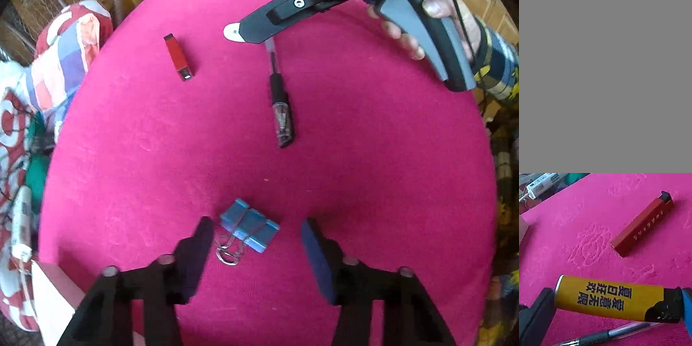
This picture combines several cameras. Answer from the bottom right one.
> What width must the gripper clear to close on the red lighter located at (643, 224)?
Somewhere near 0.020m.
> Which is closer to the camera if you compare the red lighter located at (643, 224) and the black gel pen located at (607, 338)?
That's the black gel pen.
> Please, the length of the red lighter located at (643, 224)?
Around 0.080m, longest side.
